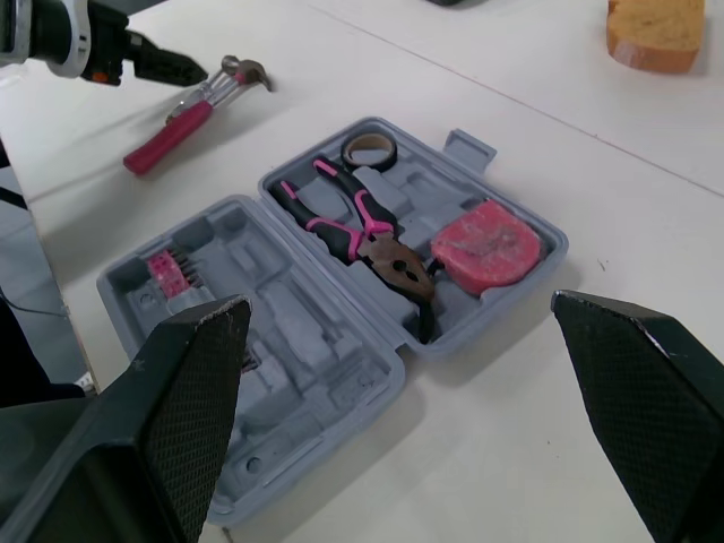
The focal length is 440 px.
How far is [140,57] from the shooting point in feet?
1.296

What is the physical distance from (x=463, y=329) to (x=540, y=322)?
0.047 meters

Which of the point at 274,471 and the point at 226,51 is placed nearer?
the point at 274,471

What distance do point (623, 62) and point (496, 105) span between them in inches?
4.94

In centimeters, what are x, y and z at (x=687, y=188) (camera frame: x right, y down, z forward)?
(21.9, -5.6, 29.8)

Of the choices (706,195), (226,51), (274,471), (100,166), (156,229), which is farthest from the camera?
(226,51)

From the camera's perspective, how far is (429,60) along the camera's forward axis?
0.452 meters

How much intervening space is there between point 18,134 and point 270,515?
19.74 inches

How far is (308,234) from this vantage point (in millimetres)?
302

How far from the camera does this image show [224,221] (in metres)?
0.327

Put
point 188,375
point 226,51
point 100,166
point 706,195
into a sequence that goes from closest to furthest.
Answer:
1. point 188,375
2. point 706,195
3. point 100,166
4. point 226,51

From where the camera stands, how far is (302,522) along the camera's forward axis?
0.209 metres

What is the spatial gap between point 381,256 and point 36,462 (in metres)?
0.310

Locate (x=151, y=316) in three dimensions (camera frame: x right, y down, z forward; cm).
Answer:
(-14.3, 3.0, 29.3)

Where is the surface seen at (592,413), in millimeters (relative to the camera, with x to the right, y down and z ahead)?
(45, 28, 87)

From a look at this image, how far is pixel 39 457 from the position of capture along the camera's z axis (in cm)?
33.8

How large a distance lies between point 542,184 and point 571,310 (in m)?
0.248

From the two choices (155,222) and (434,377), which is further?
(155,222)

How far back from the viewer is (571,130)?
1.154 ft

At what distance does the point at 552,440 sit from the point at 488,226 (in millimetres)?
128

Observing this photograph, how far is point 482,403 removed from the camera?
23.0 cm

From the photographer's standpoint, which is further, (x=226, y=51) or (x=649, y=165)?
(x=226, y=51)

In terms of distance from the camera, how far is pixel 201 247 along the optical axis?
32.6 centimetres
